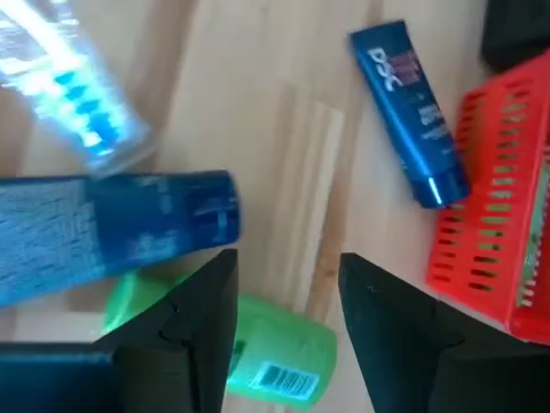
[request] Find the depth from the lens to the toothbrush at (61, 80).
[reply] Around 11.7 cm
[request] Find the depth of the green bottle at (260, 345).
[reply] Around 14.4 cm
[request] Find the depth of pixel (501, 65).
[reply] Around 25.1 cm
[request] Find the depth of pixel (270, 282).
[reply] Around 17.4 cm
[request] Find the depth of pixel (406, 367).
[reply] Around 7.0 cm
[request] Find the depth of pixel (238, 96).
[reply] Around 16.2 cm
